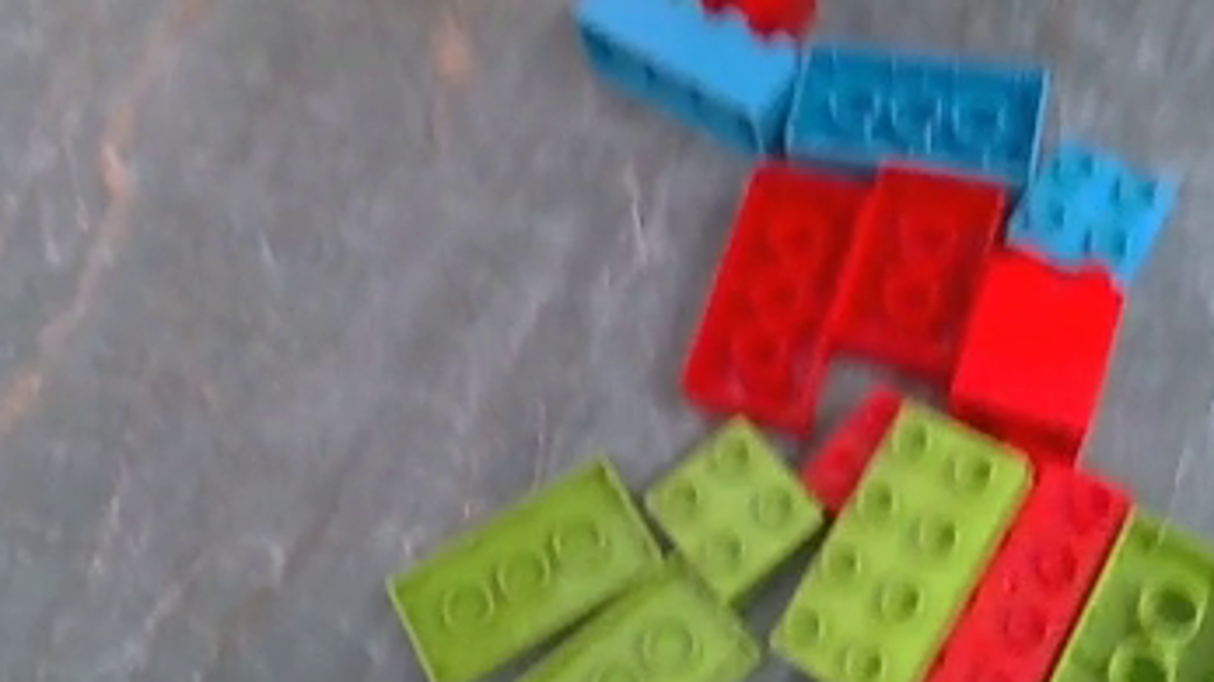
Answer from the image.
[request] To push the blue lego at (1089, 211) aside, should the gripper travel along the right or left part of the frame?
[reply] right
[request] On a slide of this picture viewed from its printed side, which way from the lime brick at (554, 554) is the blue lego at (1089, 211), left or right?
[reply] right
